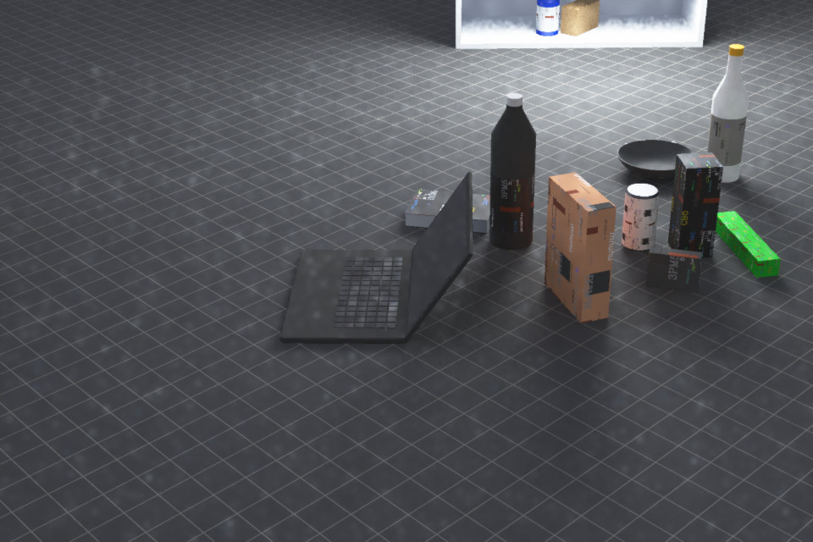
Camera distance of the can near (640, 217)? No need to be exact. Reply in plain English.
The can near (640, 217) lies at roughly 2.3 m from the camera.
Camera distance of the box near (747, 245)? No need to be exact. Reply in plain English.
The box near (747, 245) lies at roughly 2.3 m from the camera.
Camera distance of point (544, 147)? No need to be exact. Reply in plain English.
Point (544, 147) lies at roughly 2.9 m from the camera.
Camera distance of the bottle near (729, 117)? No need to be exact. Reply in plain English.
The bottle near (729, 117) lies at roughly 2.6 m from the camera.
